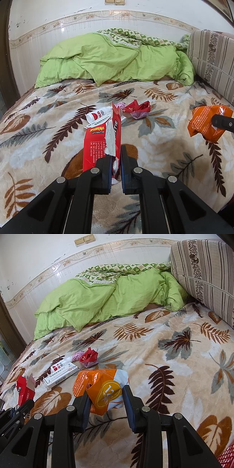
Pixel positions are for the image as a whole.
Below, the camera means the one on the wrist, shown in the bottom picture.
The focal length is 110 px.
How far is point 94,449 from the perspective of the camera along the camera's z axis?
12.9cm

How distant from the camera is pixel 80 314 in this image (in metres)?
0.565

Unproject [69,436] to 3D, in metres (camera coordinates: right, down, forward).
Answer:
(-0.026, 0.048, 0.044)

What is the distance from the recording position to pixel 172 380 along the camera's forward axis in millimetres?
208

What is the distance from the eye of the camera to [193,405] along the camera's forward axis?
0.479 ft

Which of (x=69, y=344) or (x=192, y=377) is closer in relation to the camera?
(x=192, y=377)

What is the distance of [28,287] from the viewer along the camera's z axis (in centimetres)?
69.7

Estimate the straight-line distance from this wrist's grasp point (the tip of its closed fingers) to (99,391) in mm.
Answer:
27

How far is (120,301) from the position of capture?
585mm

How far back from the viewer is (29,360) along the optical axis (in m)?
0.482

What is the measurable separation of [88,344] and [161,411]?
0.362m

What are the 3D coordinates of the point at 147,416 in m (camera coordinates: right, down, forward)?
(0.022, 0.044, 0.064)

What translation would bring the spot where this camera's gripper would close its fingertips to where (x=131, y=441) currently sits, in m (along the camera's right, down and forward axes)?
(0.038, 0.098, 0.007)

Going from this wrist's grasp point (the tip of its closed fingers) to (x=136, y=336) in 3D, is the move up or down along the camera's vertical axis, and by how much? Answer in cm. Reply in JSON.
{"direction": "up", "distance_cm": 9.9}

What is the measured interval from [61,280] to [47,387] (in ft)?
3.046

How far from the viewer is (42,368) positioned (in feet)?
1.211

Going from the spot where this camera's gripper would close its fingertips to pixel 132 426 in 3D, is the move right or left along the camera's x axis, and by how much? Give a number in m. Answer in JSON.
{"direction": "right", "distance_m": 0.022}

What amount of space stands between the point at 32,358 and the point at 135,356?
570 mm

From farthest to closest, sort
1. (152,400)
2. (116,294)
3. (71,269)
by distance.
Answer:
(71,269)
(116,294)
(152,400)

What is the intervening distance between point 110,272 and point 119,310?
382mm

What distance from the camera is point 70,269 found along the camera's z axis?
699 millimetres

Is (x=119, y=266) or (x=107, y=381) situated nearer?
(x=107, y=381)

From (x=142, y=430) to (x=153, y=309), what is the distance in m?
0.656

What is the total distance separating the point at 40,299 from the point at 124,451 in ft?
4.025

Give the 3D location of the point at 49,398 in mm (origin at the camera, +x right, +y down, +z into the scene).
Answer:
(-182, 129, 241)

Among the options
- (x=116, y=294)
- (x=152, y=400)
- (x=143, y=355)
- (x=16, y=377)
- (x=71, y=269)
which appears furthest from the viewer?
(x=71, y=269)
